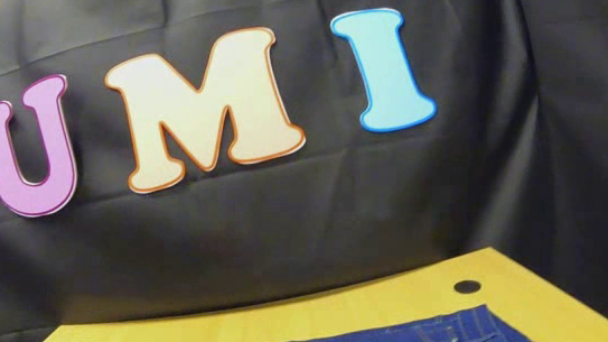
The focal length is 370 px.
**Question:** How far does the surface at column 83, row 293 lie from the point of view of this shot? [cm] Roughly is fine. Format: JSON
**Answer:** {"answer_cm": 67}

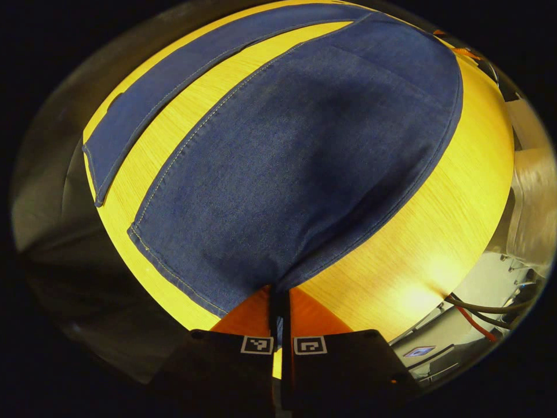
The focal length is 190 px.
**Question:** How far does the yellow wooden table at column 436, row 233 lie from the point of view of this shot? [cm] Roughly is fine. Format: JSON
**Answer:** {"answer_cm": 11}

